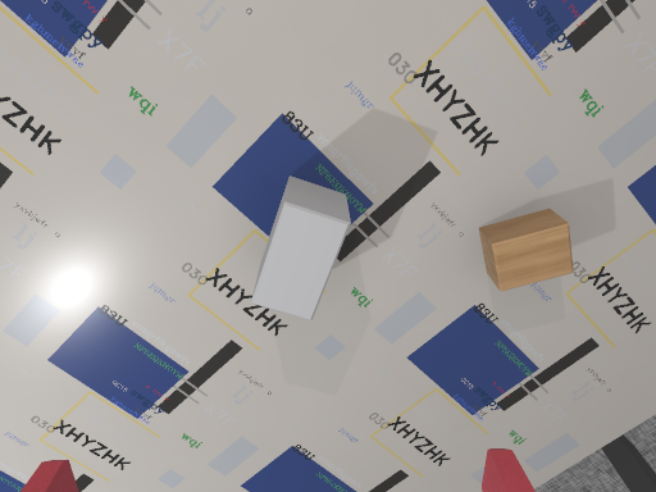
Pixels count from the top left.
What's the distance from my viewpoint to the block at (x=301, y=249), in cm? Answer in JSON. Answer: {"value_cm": 23.7}
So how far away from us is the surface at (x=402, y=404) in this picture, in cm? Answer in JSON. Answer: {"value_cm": 33.8}
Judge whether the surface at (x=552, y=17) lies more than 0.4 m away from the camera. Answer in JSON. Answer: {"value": false}
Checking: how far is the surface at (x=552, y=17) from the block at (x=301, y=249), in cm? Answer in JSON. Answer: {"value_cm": 16.8}
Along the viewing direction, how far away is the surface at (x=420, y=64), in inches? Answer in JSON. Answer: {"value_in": 9.7}
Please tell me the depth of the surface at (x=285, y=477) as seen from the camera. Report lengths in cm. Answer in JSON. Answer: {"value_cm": 36.4}
